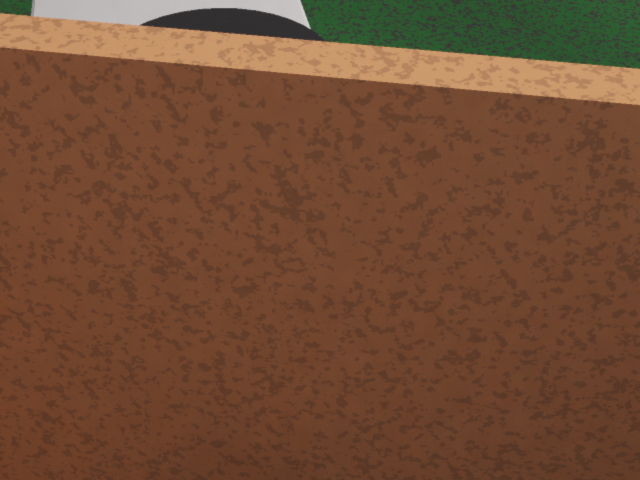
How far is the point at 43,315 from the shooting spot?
0.192 metres

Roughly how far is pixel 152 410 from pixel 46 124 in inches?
2.96

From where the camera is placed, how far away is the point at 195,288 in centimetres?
18.1

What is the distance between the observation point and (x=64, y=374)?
0.667 ft

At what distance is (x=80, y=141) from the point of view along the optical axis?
6.34 inches

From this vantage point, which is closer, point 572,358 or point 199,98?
point 199,98

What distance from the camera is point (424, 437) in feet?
0.658

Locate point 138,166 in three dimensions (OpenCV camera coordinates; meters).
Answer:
(-0.031, -0.013, 0.163)

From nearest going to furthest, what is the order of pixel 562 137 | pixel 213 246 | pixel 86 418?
pixel 562 137, pixel 213 246, pixel 86 418

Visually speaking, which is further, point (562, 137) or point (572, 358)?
point (572, 358)

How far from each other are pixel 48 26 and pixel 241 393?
0.085 m

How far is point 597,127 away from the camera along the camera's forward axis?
0.145 m

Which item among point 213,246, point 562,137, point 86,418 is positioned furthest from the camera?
point 86,418

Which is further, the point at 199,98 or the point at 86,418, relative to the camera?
the point at 86,418

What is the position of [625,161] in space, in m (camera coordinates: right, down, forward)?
(0.048, -0.012, 0.149)

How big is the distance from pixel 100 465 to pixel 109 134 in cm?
9.8

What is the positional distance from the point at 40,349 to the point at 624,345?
0.388 ft

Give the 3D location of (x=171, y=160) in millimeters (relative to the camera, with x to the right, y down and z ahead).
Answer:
(-25, -14, 161)

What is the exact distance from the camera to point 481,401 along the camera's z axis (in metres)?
0.191

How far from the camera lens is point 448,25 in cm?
246.8

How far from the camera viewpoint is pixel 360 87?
0.146 m

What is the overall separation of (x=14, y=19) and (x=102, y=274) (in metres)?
0.051

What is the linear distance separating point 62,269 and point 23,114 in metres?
0.036
